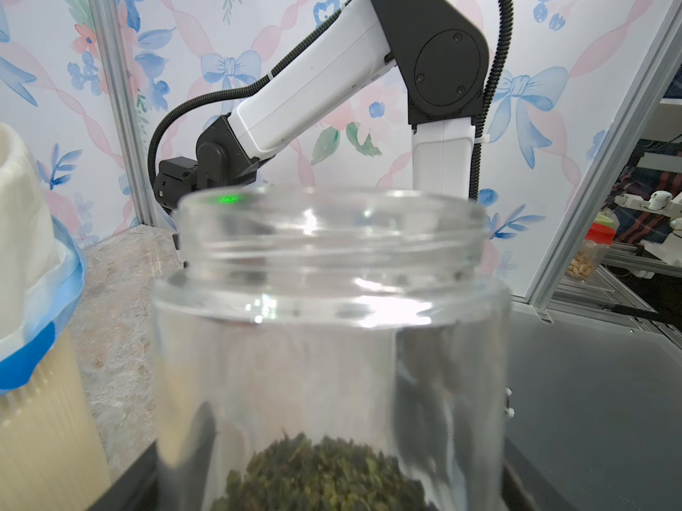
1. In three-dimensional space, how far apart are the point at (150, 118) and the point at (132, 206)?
The point at (132, 206) lies at a distance from the point at (150, 118) of about 22.4cm.
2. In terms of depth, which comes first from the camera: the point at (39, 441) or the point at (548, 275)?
Of the point at (39, 441) and the point at (548, 275), the shallower in depth is the point at (39, 441).
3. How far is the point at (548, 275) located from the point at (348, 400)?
The distance from the point at (548, 275) to the point at (348, 400) is 68.1cm.
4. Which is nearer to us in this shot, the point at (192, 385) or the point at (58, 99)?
In this photo, of the point at (192, 385) and the point at (58, 99), the one closer to the camera is the point at (192, 385).
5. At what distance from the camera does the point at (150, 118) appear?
The camera is separated from the point at (150, 118) by 67.6cm.
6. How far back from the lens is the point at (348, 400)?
The point at (348, 400) is at a depth of 6.6cm.
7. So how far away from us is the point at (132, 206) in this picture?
The distance from the camera to the point at (132, 206) is 74.5cm.
